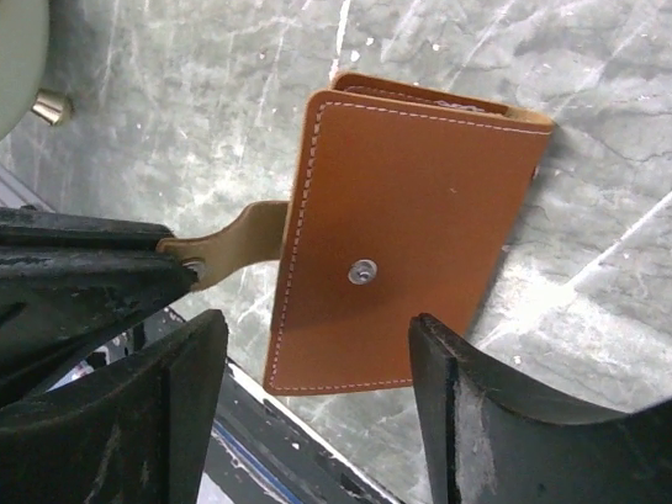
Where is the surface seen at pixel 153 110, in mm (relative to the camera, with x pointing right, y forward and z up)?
(-110, 293, 85)

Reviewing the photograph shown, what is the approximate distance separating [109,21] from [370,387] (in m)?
0.27

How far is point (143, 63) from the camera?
0.29 m

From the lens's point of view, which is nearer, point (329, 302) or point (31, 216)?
point (31, 216)

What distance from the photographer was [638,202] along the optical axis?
0.14 meters

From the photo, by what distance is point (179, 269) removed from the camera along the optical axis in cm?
11.7

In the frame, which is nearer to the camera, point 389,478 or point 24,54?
point 389,478

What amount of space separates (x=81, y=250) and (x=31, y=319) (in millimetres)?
18

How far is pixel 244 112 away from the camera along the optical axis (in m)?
0.24

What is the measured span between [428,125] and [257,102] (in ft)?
0.42

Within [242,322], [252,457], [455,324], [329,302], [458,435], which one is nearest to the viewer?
[458,435]

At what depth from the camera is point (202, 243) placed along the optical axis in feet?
0.41

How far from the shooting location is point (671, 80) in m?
0.13

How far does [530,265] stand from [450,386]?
0.09 m

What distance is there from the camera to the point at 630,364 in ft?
0.51

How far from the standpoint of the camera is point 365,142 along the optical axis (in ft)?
0.42

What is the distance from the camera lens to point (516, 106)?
15.9 centimetres

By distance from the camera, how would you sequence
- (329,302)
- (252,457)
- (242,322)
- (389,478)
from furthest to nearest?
(252,457) > (242,322) > (389,478) > (329,302)

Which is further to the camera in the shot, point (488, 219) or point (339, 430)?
point (339, 430)

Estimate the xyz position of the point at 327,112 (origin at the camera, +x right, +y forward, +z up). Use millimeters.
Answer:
(-2, 121, 34)

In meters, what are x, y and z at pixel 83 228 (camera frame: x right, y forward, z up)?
(-0.056, 0.107, 0.005)

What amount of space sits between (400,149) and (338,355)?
0.08 metres

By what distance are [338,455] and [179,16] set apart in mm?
251
